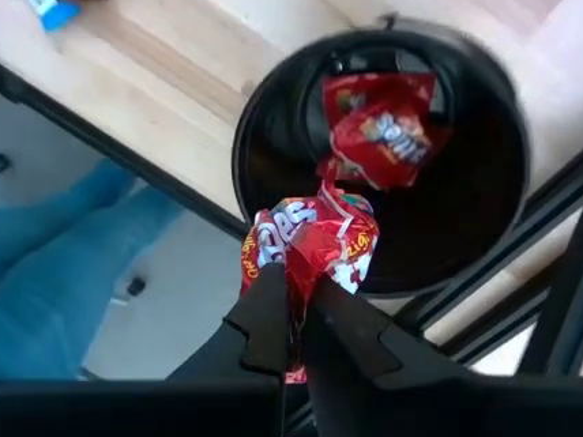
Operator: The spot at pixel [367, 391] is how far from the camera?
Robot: 6cm.
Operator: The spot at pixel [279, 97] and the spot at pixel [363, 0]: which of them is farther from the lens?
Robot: I'd go with the spot at pixel [363, 0].
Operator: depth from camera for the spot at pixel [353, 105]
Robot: Close to 27cm.
